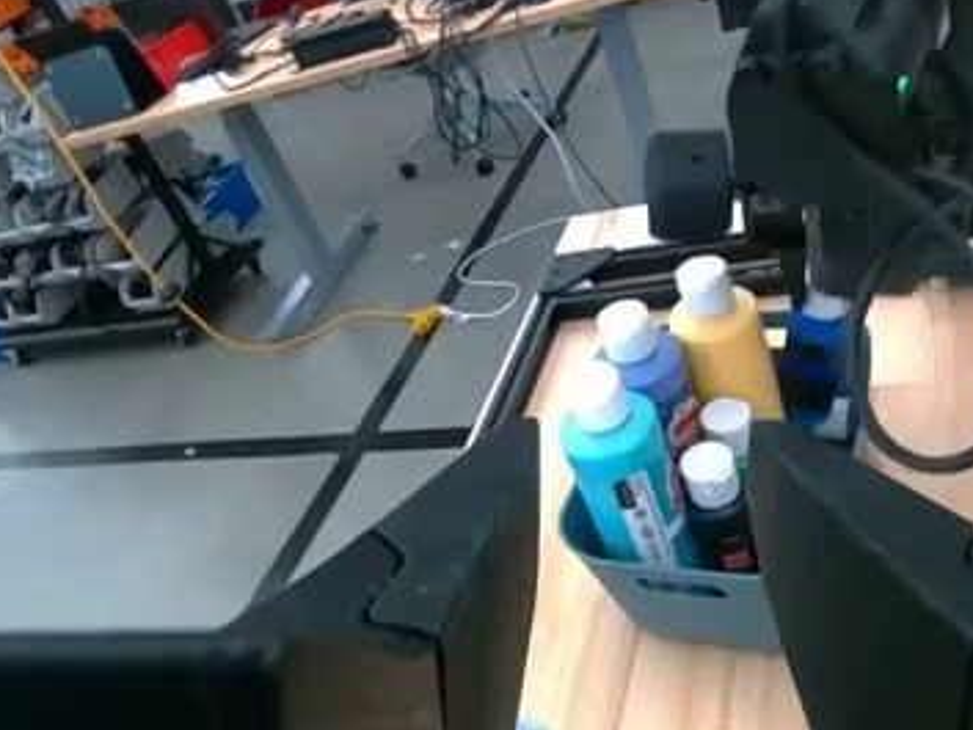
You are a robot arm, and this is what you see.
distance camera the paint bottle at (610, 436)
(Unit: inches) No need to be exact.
17 inches
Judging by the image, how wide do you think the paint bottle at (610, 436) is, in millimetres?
47 millimetres
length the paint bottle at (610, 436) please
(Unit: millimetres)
108 millimetres
